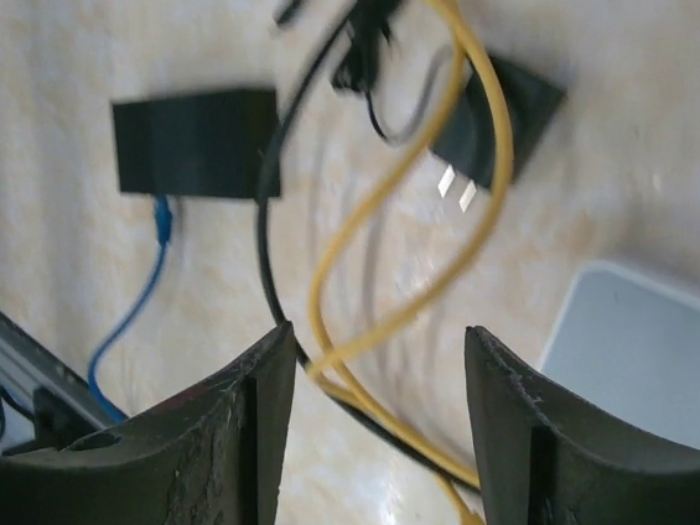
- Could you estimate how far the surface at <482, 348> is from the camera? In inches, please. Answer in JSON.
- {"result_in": 4.7}
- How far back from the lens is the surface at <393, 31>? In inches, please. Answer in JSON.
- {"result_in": 10.4}
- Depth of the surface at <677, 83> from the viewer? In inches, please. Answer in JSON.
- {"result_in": 7.4}
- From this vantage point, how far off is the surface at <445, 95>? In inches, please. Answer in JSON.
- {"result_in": 9.0}
